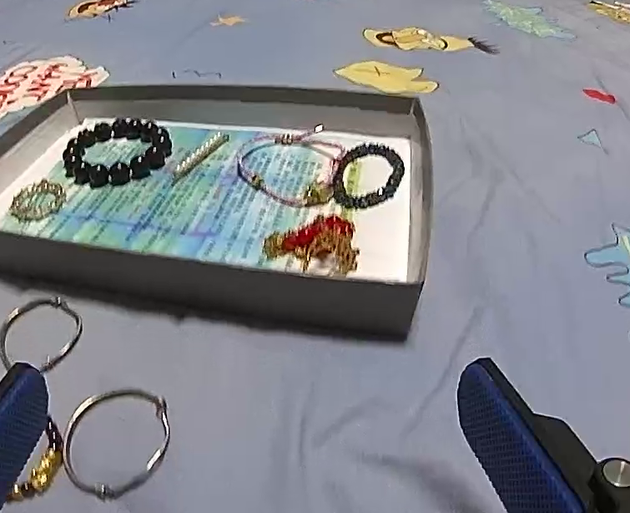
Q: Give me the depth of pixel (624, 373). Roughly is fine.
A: 22 centimeters
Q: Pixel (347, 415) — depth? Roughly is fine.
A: 20 centimeters
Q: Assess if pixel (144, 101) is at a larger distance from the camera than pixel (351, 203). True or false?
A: True
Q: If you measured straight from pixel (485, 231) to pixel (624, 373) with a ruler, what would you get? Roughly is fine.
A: 12 centimeters
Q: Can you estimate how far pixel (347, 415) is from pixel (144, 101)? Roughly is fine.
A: 30 centimeters
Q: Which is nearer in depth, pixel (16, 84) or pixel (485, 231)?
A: Pixel (485, 231)
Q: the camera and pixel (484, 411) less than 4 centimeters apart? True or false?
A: False
